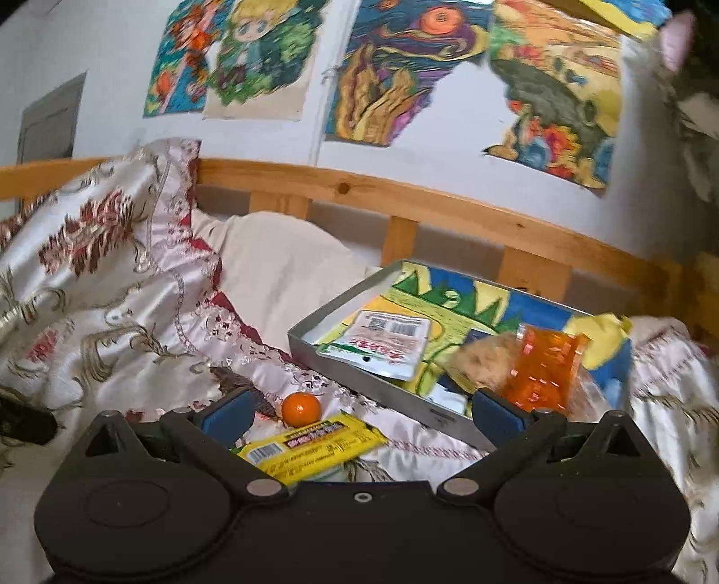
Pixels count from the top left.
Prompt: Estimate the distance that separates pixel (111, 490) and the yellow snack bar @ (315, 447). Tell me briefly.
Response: The Euclidean distance from pixel (111, 490) to the yellow snack bar @ (315, 447) measures 198 millimetres.

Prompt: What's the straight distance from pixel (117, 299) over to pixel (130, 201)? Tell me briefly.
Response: Pixel (117, 299) and pixel (130, 201) are 164 millimetres apart.

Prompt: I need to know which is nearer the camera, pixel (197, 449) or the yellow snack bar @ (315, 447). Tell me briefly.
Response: Looking at pixel (197, 449) and the yellow snack bar @ (315, 447), the camera sits closer to pixel (197, 449).

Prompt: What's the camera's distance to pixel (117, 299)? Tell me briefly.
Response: Seen from the camera, pixel (117, 299) lies at a depth of 297 millimetres.

